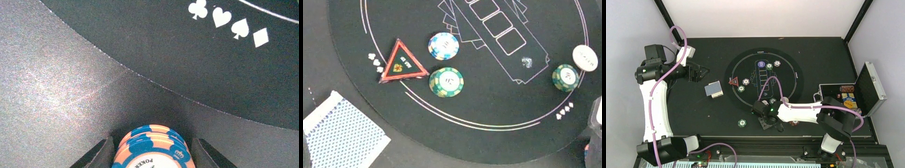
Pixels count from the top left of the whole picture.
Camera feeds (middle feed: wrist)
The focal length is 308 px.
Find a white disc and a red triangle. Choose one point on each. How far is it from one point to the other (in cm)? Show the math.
White disc: at (585, 57), depth ≈ 51.9 cm
Red triangle: at (401, 61), depth ≈ 41.8 cm
Difference across the image ≈ 29.7 cm
Depth difference = 51.9 - 41.8 = 10.1 cm
Straight-line distance = √(difference across the image² + depth difference²) = √(29.7² + 10.1²) = 31.4 cm
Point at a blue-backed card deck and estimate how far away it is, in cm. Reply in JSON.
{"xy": [340, 144], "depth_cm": 33.4}
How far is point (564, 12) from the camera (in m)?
0.56
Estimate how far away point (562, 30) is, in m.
0.54
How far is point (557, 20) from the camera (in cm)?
54.3
